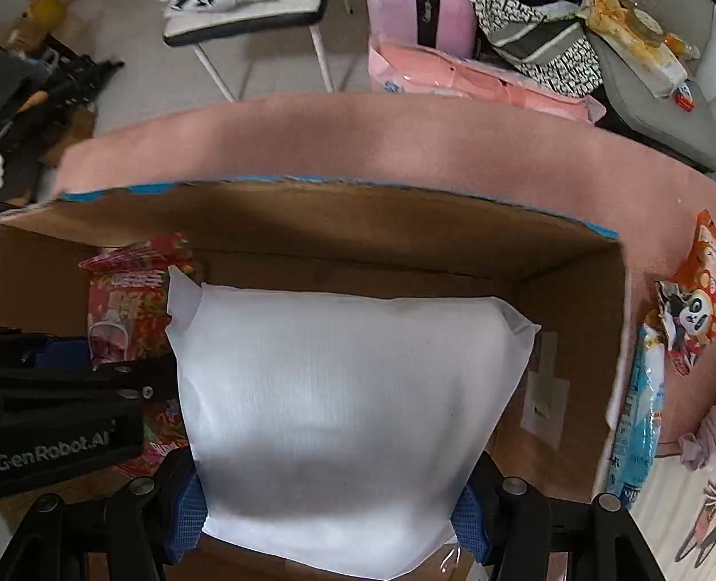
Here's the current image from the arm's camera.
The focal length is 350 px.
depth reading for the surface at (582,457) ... 95 mm
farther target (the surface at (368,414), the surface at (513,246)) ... the surface at (513,246)
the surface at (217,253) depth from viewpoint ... 207 mm
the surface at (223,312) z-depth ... 88 mm
